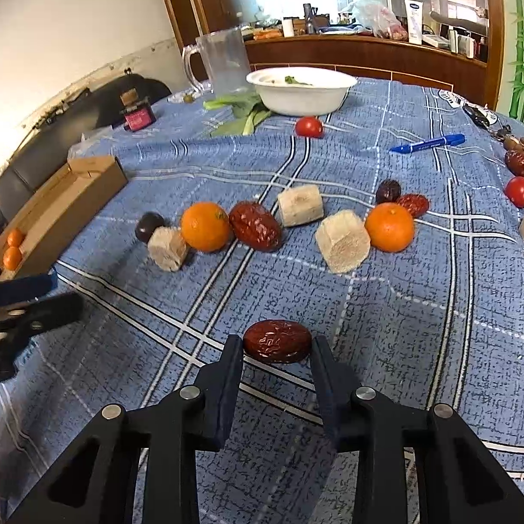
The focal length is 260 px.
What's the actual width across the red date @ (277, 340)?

approximately 2.0 centimeters

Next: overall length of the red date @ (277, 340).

approximately 3.2 centimeters

